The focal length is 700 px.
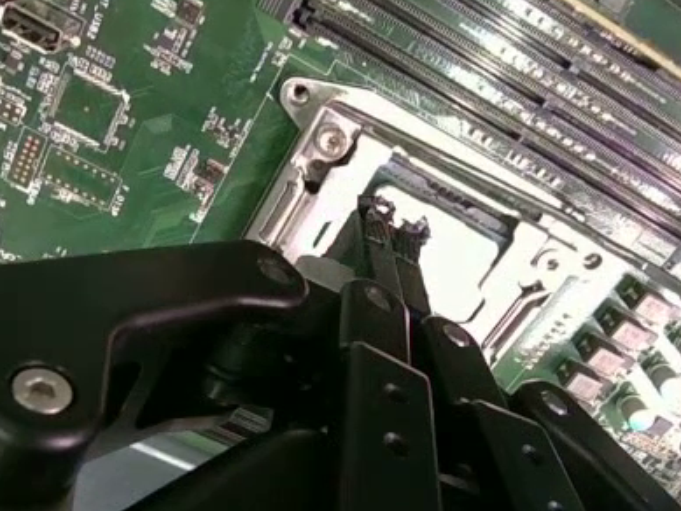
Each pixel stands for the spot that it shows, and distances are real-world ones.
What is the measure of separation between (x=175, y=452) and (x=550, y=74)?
0.163 meters

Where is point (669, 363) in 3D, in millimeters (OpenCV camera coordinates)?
(101, 33, 212)

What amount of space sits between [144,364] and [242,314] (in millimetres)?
17

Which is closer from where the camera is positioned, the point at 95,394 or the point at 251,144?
the point at 95,394

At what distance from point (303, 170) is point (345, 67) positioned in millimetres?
28

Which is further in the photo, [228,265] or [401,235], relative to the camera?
[401,235]

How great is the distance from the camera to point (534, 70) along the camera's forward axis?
0.172m

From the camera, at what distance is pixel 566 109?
0.176 metres

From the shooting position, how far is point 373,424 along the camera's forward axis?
3.36 inches

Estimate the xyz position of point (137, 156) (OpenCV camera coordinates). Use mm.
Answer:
(-53, -26, 183)

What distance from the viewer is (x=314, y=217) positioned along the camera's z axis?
0.601 ft

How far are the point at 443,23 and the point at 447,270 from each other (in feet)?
0.209

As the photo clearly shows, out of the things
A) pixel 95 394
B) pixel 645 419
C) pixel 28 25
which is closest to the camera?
pixel 95 394

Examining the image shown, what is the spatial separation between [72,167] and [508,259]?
120mm

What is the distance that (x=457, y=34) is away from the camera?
6.61 inches

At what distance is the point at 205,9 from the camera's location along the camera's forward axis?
16.7 cm

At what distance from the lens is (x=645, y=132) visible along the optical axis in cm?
18.0

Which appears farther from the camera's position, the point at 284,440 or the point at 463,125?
the point at 463,125

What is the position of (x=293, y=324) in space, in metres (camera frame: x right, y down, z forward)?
(-0.008, 0.011, 0.112)

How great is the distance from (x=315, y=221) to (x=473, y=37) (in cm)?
5.9

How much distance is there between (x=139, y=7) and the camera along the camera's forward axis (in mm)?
167

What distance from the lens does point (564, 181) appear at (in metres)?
0.186

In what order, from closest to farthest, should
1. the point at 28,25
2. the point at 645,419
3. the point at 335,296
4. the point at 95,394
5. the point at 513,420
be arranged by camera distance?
the point at 95,394 < the point at 513,420 < the point at 335,296 < the point at 28,25 < the point at 645,419
